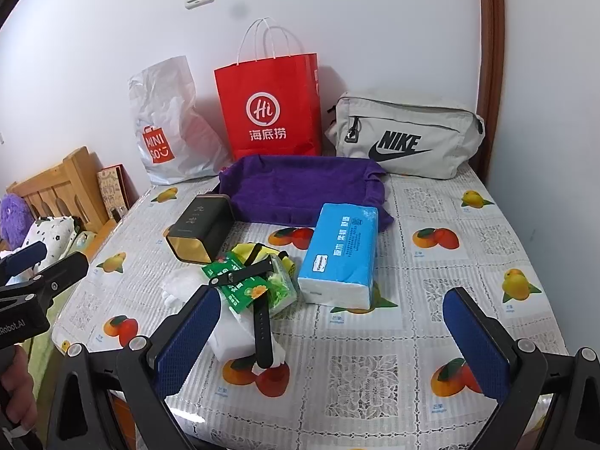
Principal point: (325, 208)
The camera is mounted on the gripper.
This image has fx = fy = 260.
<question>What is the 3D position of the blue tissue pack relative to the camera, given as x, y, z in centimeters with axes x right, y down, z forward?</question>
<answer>[0.7, 6.9, 31.4]</answer>
